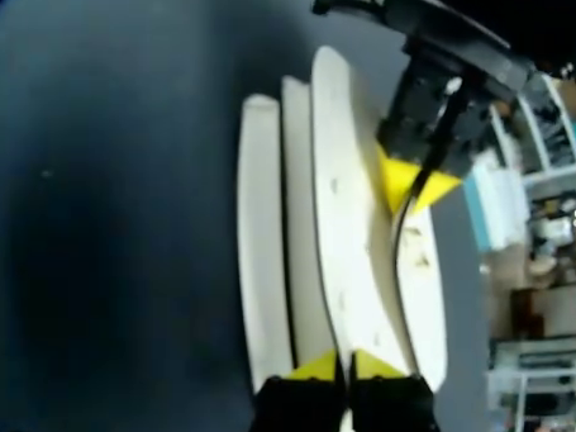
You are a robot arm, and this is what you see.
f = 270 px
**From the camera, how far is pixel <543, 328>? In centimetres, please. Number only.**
274.6

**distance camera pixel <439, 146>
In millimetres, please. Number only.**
123

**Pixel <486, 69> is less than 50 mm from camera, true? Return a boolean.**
false

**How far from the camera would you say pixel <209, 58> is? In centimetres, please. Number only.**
15.4

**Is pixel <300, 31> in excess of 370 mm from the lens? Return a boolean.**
false

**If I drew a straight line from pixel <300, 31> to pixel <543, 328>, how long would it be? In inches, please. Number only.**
212.5

